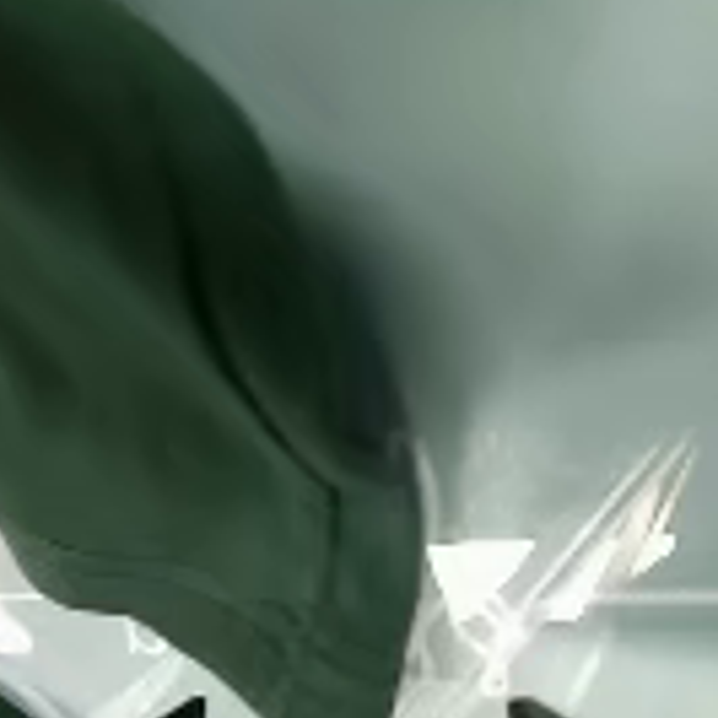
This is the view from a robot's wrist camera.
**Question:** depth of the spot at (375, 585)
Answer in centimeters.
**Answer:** 19

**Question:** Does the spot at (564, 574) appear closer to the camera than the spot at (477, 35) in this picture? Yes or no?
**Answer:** No

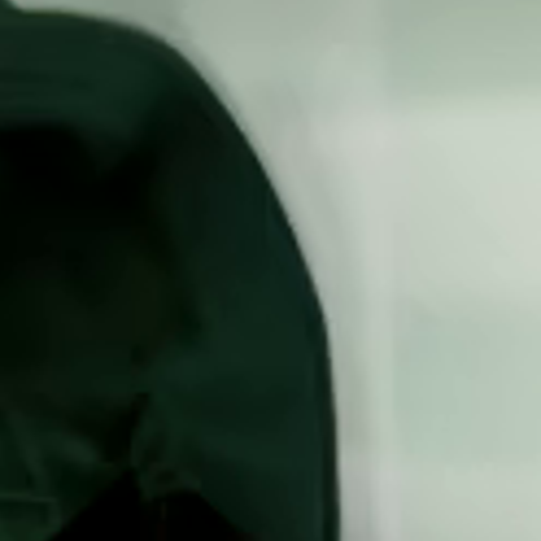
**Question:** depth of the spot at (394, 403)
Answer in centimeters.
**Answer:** 22

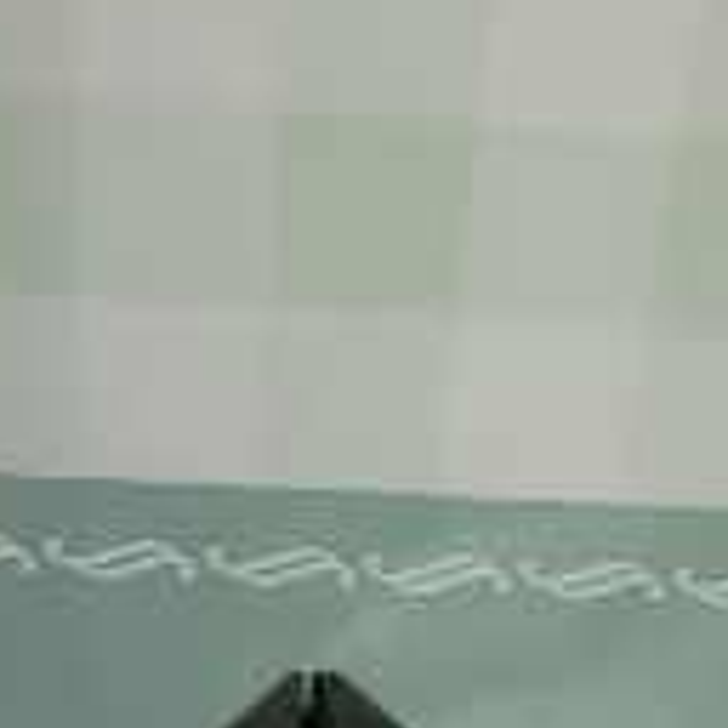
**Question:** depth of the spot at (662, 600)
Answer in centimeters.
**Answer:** 30

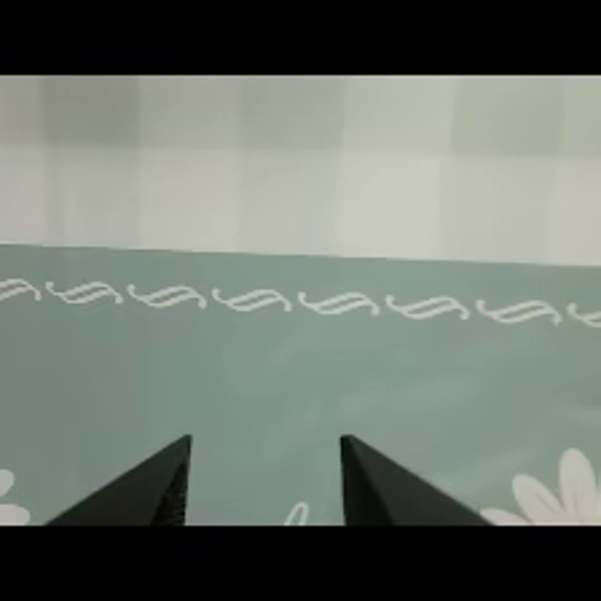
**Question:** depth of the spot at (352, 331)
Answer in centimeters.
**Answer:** 26

